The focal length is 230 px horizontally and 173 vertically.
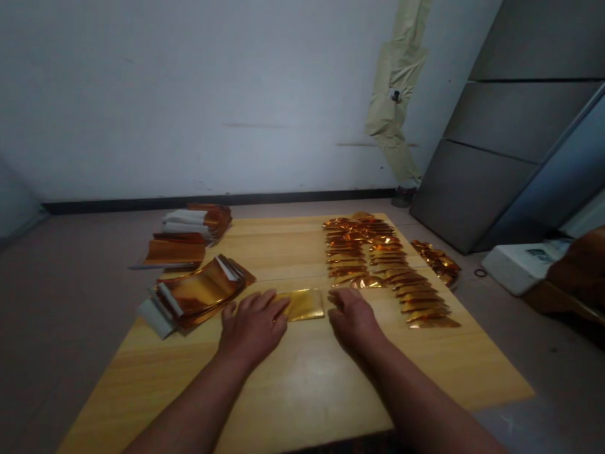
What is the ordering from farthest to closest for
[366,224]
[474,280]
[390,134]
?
[390,134] > [474,280] > [366,224]

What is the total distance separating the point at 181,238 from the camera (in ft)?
1.95

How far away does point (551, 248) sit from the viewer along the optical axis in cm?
105.2

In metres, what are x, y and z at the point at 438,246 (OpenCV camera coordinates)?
(0.864, 0.166, 1.403)

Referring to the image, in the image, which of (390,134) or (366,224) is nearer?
(366,224)

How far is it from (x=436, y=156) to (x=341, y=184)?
2.275ft

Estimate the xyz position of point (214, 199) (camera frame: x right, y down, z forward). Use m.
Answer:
(-0.724, -0.316, 2.014)

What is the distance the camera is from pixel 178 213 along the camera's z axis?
595 millimetres

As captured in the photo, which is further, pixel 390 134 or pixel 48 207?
pixel 48 207

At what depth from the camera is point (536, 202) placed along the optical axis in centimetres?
99.2

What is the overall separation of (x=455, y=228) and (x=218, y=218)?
1288mm

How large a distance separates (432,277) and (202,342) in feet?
1.55

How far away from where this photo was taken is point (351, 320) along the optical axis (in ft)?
1.21

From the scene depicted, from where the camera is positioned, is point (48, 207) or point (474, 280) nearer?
point (474, 280)

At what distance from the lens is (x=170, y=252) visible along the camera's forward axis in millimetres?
602

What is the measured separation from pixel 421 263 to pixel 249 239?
44.5 cm

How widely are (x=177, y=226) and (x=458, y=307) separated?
65.3cm

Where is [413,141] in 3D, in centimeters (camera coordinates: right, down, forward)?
(81.1, -83.2, 157.3)

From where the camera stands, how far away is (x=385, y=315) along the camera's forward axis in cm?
43.6

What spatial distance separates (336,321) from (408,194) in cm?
175.0

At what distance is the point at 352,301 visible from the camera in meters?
0.40

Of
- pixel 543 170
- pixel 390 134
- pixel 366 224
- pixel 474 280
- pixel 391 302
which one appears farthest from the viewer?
pixel 390 134

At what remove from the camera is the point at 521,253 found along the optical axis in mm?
1044
